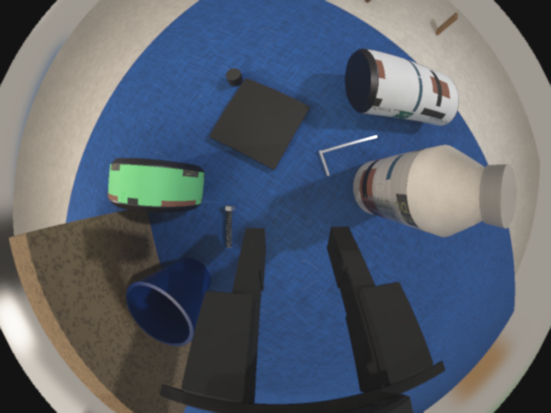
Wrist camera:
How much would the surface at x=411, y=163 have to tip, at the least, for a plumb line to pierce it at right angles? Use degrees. 90°.
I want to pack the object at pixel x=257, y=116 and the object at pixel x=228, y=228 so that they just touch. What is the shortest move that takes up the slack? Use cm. 4.8 centimetres.
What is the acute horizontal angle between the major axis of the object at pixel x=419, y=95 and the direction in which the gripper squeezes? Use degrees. 4°.
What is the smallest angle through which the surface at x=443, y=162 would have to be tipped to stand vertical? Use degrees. 29°.
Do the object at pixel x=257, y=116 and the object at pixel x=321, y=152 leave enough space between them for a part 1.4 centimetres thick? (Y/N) Y.
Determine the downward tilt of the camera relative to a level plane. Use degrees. 84°.
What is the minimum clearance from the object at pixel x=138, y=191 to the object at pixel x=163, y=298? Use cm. 5.3 centimetres.
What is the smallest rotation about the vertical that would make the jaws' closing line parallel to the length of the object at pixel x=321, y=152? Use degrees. 19°.
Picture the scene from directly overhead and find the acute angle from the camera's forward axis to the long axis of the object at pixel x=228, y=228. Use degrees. 5°.
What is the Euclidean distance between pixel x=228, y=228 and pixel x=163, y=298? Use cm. 10.6 centimetres.
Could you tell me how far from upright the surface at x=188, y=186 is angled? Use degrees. 20°.
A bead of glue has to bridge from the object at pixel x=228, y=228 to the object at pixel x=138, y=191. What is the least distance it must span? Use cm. 2.4 centimetres.
